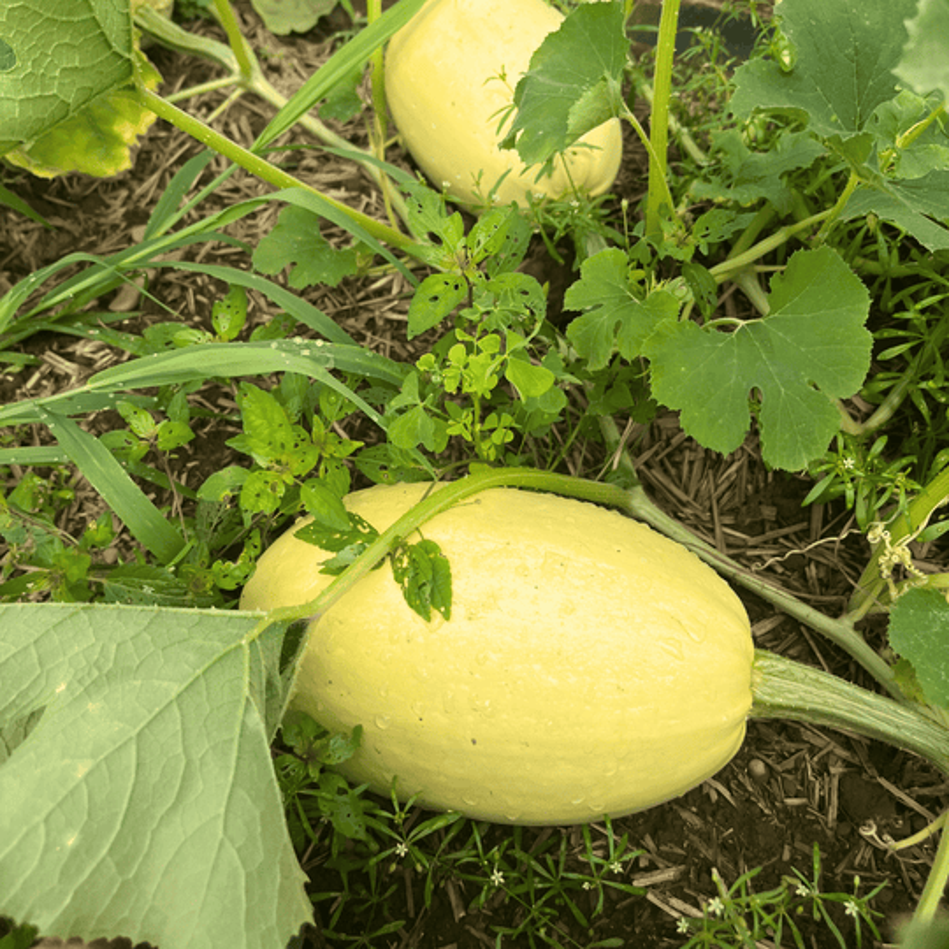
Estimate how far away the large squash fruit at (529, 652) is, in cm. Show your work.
Endpoints: (240, 604), (745, 607)
Actual size ≈ 20.2 cm
Size in the image = √((745 - 240)² + (607 - 604)²) = 505 px
Focal length ≈ 1040 px
Distance = focal length × actual size / size in the image = 1040 × 20.2 / 505 = 41.6 cm
